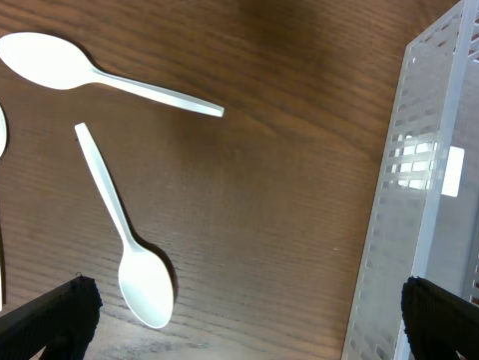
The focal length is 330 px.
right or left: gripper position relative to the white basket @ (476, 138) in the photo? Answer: Left
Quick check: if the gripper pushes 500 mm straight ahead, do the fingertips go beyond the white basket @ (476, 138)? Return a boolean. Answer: True
